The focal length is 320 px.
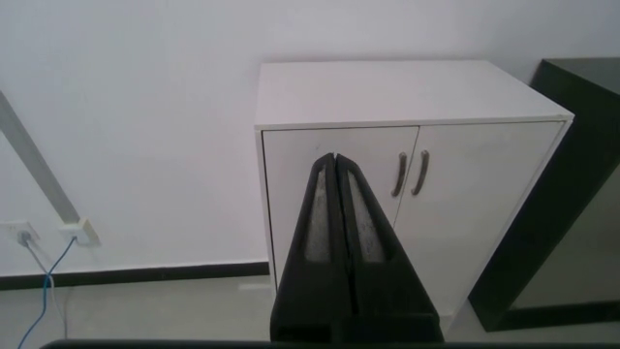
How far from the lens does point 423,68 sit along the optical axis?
2.063ft

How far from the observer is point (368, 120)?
45.3cm

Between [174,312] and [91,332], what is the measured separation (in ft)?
0.772

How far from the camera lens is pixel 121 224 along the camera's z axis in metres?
0.892

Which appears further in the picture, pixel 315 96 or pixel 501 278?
pixel 501 278

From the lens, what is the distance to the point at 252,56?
2.105 feet

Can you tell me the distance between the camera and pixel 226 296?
1.020 m

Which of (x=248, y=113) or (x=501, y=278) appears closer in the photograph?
(x=248, y=113)

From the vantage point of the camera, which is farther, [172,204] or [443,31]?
[172,204]

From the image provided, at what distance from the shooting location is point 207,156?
0.775 meters

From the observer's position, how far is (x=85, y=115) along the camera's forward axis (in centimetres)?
68.5

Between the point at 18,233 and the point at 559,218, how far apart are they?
1.333m

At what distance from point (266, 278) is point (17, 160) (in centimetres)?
72.8

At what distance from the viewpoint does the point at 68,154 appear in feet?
2.428

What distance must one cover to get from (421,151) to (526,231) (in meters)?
0.445

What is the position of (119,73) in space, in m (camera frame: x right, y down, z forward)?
(-0.381, -0.210, 0.637)

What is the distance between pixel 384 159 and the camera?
0.501 m

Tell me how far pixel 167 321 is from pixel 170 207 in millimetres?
370

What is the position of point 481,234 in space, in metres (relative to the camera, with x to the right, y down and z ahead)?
(0.347, 0.113, 0.642)

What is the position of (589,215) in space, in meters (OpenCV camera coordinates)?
(0.547, 0.074, 0.622)

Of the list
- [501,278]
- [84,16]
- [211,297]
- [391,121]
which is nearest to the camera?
[391,121]

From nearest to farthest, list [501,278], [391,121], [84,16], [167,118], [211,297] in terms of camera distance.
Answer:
[391,121]
[84,16]
[167,118]
[501,278]
[211,297]

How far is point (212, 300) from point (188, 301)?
0.076 metres
